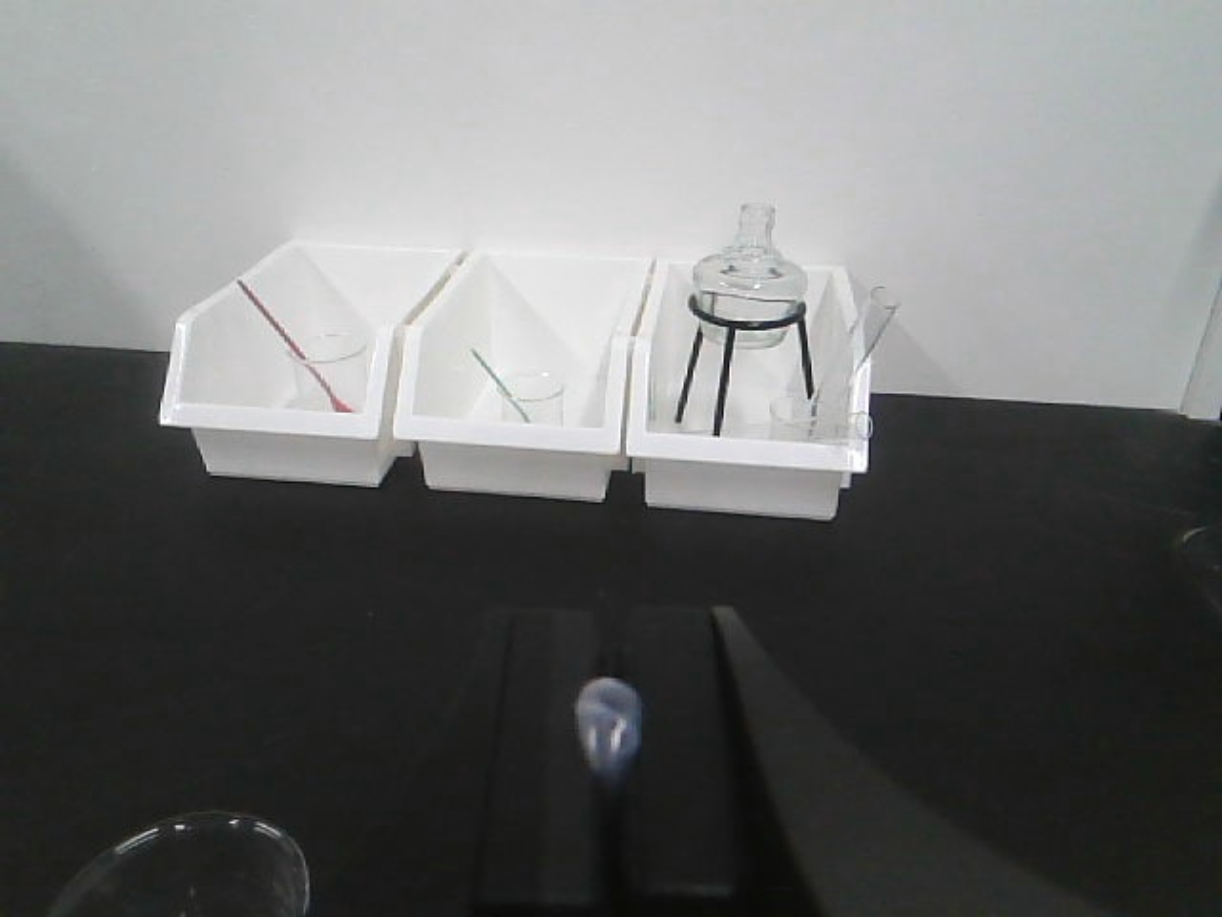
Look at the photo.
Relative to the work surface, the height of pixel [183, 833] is 9.2 cm.
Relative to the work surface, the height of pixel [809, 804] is 28.8 cm.
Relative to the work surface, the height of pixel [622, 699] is 28.0 cm.
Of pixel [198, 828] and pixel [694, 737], pixel [198, 828] is lower.
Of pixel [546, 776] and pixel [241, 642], pixel [241, 642] is lower.
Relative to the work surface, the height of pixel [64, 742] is 0.0 cm.
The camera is 35.1 cm above the work surface.
